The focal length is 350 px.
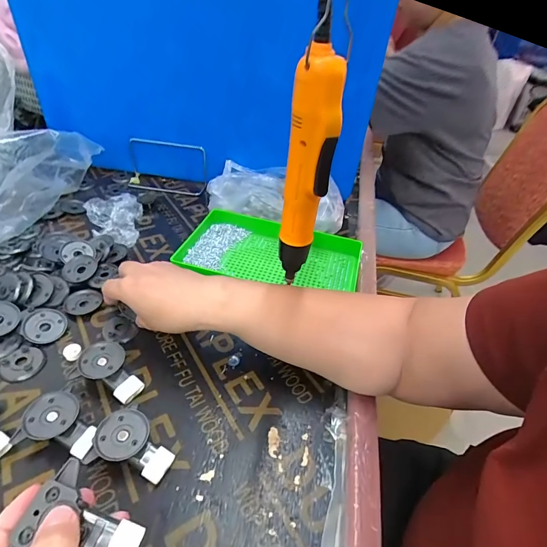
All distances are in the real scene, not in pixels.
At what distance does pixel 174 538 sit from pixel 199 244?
0.353 m

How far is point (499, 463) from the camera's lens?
21.7cm

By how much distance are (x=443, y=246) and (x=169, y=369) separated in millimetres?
925

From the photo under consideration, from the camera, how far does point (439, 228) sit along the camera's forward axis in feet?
3.333

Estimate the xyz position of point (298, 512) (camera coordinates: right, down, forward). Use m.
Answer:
(0.021, 0.199, 0.290)

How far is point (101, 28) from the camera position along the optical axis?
1.708ft

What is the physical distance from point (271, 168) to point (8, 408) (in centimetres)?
52.2

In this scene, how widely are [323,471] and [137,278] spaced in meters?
0.256

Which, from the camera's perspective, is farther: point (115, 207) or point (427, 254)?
point (427, 254)

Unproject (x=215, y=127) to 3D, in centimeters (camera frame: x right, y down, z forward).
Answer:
(-9.8, -24.7, 58.9)

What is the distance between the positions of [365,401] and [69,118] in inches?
28.13

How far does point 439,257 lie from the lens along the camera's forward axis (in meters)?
1.060

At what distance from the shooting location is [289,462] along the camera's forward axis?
1.044 ft

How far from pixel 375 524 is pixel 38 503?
0.789ft

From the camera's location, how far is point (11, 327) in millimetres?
395

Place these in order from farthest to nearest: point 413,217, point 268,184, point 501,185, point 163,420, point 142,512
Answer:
point 501,185
point 413,217
point 268,184
point 163,420
point 142,512

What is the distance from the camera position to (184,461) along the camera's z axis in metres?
0.312

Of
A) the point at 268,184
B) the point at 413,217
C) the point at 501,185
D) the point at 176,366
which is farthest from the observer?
the point at 501,185

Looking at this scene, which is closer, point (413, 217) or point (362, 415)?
point (362, 415)

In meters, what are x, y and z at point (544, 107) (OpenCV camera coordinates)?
(0.813, -0.497, 1.046)

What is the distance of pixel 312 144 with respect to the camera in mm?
267

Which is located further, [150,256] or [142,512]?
[150,256]

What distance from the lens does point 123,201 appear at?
23.21 inches
